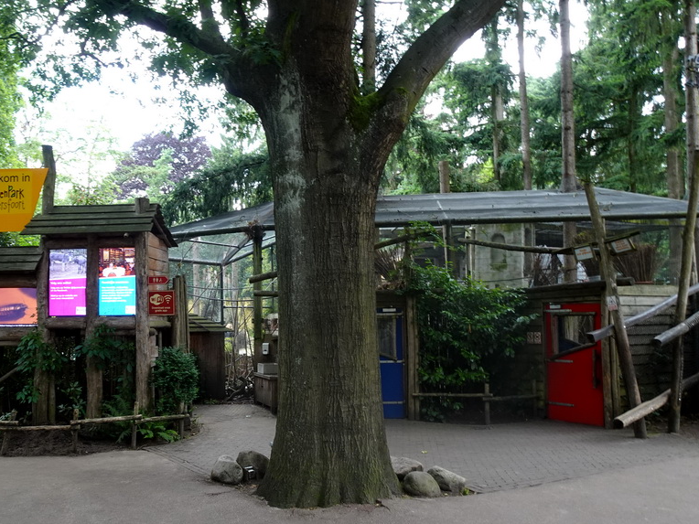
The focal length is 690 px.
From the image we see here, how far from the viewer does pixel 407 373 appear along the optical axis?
12.8 meters

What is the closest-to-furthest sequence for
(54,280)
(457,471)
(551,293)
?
1. (457,471)
2. (54,280)
3. (551,293)

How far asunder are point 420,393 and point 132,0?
8.08 meters

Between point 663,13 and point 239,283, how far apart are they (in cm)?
1764

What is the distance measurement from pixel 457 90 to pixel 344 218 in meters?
22.8

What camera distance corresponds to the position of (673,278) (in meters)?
15.5

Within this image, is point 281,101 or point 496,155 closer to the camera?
point 281,101

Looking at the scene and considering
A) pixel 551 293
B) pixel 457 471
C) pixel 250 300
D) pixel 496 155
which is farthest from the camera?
pixel 496 155

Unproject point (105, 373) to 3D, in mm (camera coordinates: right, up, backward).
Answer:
(-4065, -1860, -11181)

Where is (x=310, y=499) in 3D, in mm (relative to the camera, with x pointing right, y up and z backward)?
(-377, -2312, -6572)

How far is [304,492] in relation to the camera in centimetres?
661

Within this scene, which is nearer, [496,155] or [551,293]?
[551,293]

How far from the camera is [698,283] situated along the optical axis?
12.4 meters

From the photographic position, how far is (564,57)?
752 inches

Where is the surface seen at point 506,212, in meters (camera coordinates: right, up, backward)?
(3.24, 1.01, -14.53)

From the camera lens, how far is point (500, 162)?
25833 mm

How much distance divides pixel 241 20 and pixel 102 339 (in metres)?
5.39

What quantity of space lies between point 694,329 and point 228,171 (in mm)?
11951

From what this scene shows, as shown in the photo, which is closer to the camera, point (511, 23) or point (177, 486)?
point (177, 486)

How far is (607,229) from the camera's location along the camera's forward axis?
58.0 ft

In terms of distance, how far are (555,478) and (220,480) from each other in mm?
3882

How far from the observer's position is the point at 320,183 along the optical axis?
692cm

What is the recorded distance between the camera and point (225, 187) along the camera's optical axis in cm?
1891
